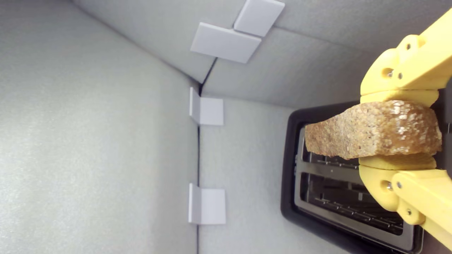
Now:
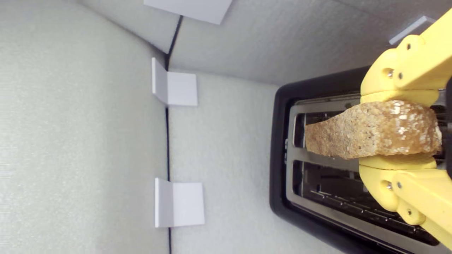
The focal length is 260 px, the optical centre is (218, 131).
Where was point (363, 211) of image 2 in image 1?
[353, 213]
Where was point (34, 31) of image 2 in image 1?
[112, 72]
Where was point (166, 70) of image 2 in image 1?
[200, 96]
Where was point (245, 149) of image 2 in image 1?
[261, 162]
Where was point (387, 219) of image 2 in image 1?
[370, 219]
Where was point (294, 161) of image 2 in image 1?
[302, 173]
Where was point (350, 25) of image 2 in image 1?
[353, 63]
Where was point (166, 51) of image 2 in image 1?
[201, 82]
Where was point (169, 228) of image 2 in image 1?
[197, 225]
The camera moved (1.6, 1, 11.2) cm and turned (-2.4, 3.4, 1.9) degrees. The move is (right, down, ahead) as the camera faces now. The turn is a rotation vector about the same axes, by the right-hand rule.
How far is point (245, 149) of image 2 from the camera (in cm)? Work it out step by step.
In image 1: (261, 162)
Lens distortion: small
Without the rotation = (261, 162) rotated by (2.4, -3.4, -1.9) degrees = (246, 150)
Disparity in x = 246 − 245 = 1 px, too small to triangulate
Depth by eye ≈ 56.4 cm
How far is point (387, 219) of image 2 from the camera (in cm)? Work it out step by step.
In image 1: (370, 219)
Lens distortion: small
Without the rotation = (370, 219) rotated by (2.4, -3.4, -1.9) degrees = (351, 200)
Disparity in x = 351 − 387 = -36 px
Pixels from centre = 351 − 218 = 133 px
Depth = (focal length × move right − pixels from centre × move ahead) / disparity = (260 × 1.6 − 133 × 11.2) / (-36) = (416 − 1489.6) / (-36) = -1073.6 / (-36) = 29.8 cm
